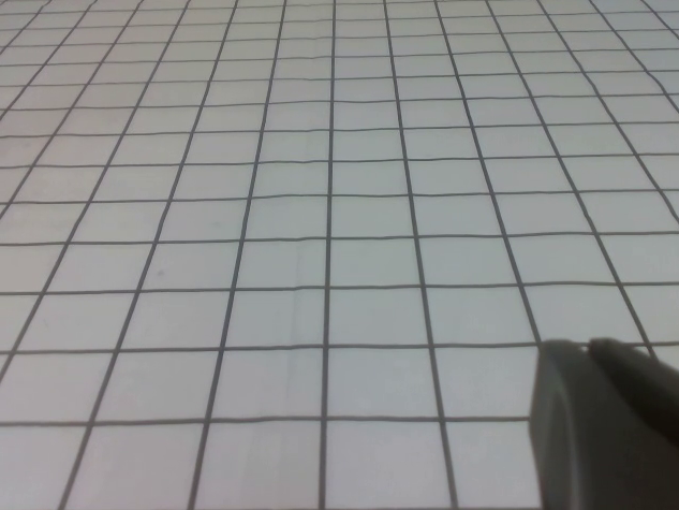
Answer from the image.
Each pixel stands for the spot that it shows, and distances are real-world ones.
d(the spot at (x=423, y=83), the spot at (x=652, y=33)) - 20.3 centimeters
d(the spot at (x=585, y=474), the spot at (x=573, y=421)) - 1.5 centimeters
d(the spot at (x=532, y=154), the spot at (x=586, y=440)) - 34.1 centimeters
the spot at (x=585, y=474) range from camera - 7.5 centimeters
